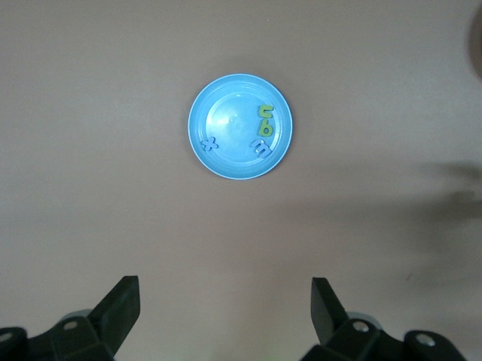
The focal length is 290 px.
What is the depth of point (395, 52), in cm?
54.6
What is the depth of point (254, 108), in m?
0.567
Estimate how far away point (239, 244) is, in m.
0.622
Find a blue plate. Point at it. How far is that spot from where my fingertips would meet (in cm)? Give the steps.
Where the fingertips would meet: pixel (225, 293), depth: about 16.4 cm
Blue plate: pixel (239, 127), depth: about 57.5 cm
Forward = object depth - fingertip depth = 57.5 - 16.4 = 41.1 cm
Right of the fingertips: about 0.3 cm
Down from the fingertips: about -17.3 cm
Distance = sqrt(forward^2 + right^2 + down^2) = sqrt(41.1^2 + 0.3^2 + (-17.3)^2) = 44.6 cm
